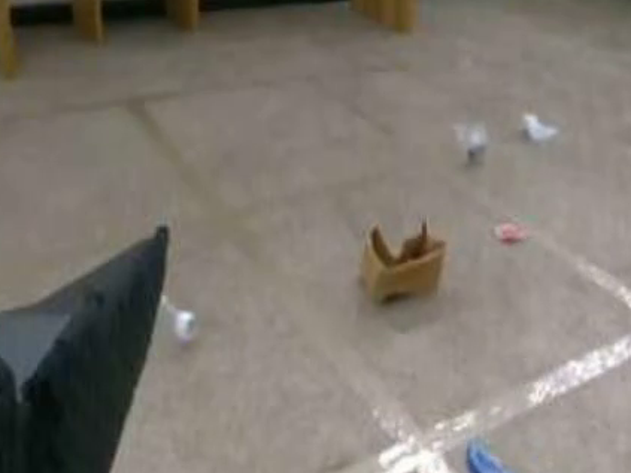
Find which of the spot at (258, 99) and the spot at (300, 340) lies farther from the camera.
spot at (258, 99)

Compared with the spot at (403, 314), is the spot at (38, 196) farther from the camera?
Yes.

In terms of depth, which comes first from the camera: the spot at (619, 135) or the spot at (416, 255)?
spot at (416, 255)

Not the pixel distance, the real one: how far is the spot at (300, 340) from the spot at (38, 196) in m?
0.67

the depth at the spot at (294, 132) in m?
1.83

